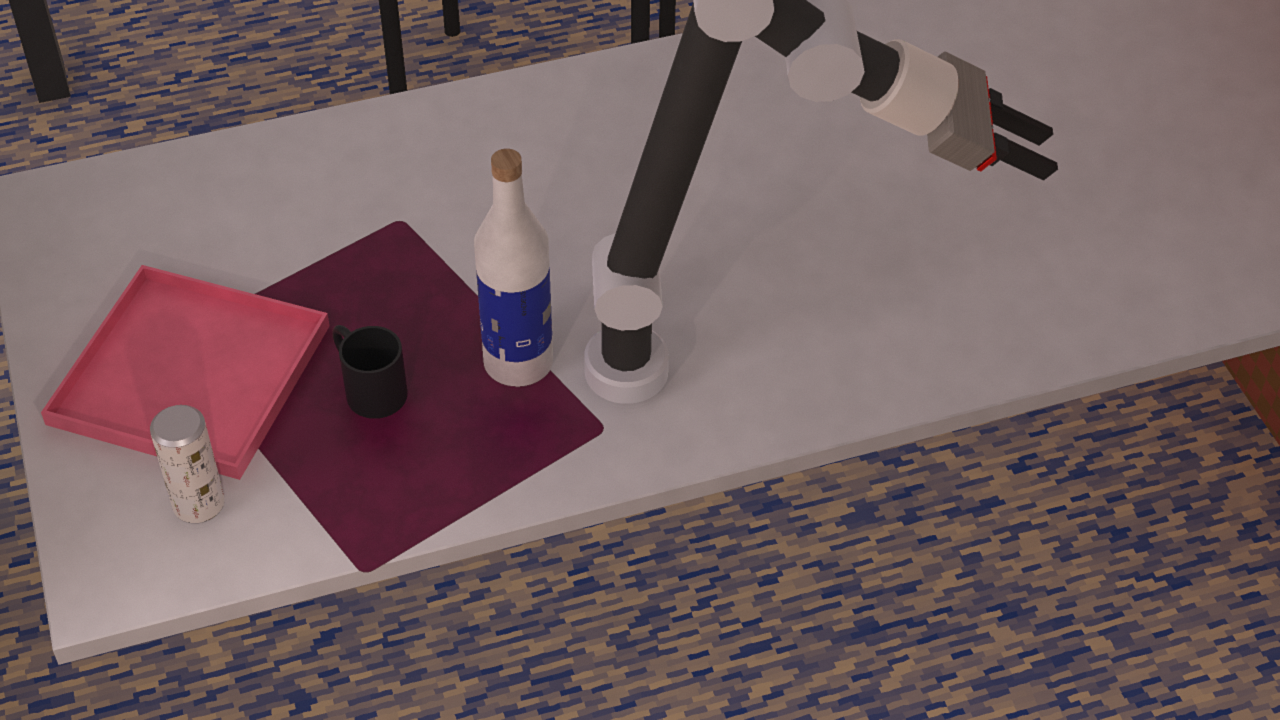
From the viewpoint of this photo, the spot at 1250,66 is 8 feet away.
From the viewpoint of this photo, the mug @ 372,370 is 7 feet away.
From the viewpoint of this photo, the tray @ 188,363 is 7 feet away.
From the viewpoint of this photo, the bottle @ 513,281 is 7 feet away.
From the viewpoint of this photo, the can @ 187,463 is 6 feet away.
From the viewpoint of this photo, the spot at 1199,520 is 9 feet away.
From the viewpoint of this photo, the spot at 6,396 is 10 feet away.
